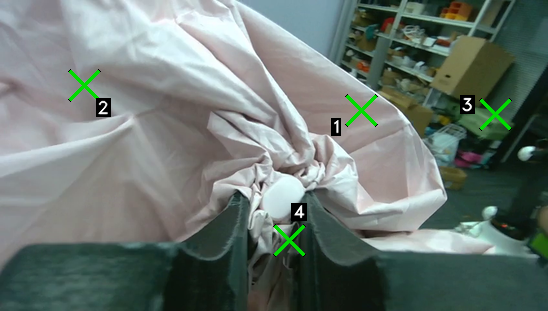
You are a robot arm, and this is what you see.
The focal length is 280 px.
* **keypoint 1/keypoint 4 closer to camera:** Keypoint 4.
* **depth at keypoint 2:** 6.0 inches.
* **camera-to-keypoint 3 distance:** 141.9 inches.
